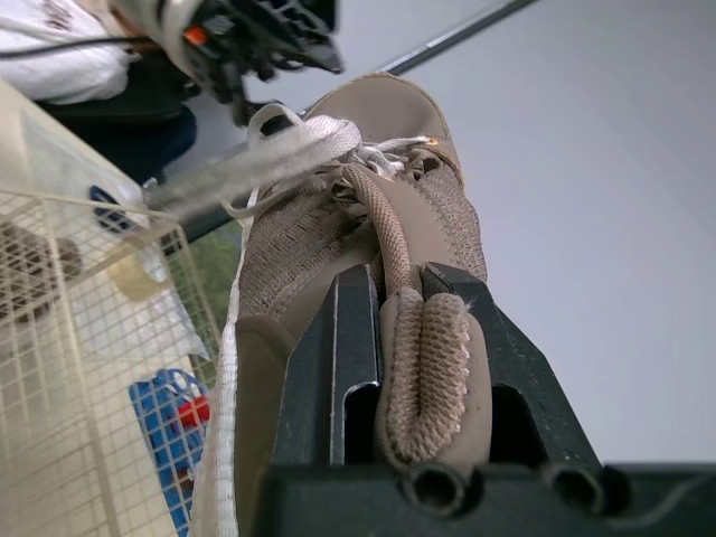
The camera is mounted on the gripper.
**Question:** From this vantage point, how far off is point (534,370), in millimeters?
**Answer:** 64 millimeters.

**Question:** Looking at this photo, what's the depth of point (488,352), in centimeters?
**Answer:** 6.4 centimeters.

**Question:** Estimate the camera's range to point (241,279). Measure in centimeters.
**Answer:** 13.0 centimeters.

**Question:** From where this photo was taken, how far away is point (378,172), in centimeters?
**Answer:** 13.0 centimeters.

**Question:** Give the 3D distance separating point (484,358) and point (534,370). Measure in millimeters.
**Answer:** 8 millimeters.

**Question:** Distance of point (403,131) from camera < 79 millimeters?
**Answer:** No.

